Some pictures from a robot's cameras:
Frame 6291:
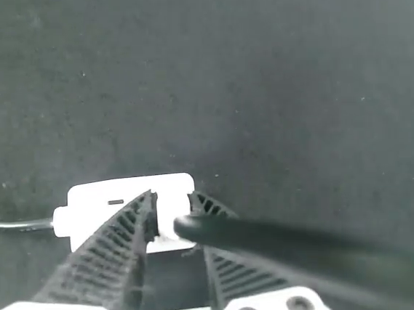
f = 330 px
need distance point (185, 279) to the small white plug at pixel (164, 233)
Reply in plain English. The distance is about 40 millimetres.
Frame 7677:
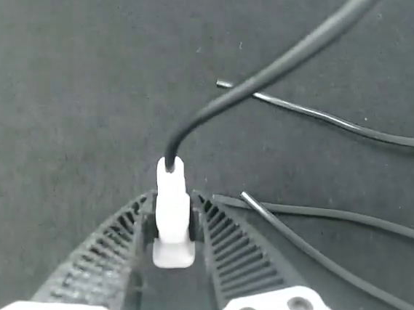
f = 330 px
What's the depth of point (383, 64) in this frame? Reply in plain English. Point (383, 64) sits about 224 millimetres away.
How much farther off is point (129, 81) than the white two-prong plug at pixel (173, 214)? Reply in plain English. By about 126 millimetres.
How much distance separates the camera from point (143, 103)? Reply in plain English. Maybe 237 millimetres.
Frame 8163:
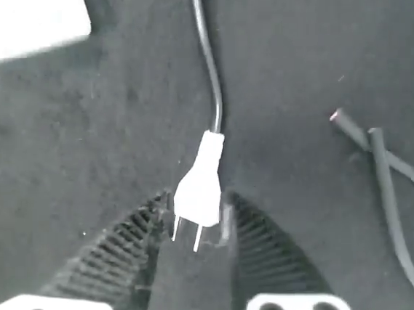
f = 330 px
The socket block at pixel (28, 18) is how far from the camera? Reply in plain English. Depth: 130 millimetres.
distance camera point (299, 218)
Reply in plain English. I'd estimate 164 millimetres.
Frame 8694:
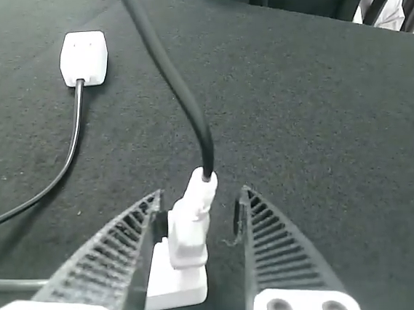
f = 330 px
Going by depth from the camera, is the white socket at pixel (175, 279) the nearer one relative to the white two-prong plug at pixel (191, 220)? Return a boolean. false
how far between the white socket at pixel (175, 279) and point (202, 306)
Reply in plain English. 17 millimetres or so.
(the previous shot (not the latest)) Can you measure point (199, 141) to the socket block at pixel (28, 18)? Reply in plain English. Around 85 millimetres.
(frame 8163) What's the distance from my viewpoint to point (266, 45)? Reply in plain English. Close to 135 millimetres.
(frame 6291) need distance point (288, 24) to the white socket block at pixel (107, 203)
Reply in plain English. 147 millimetres or so.
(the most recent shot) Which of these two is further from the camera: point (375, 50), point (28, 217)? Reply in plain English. Point (375, 50) is the farther one.
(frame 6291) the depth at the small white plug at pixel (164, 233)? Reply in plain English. 120 millimetres or so.
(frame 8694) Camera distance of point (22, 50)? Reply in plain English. Estimated at 276 millimetres.
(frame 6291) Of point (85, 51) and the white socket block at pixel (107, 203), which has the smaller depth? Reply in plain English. Pretty sure it's the white socket block at pixel (107, 203).
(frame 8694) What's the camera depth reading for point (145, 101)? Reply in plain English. Its depth is about 232 millimetres.
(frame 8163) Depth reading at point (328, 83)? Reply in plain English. Point (328, 83) sits about 140 millimetres away.
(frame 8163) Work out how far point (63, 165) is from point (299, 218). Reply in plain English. My estimate is 117 millimetres.
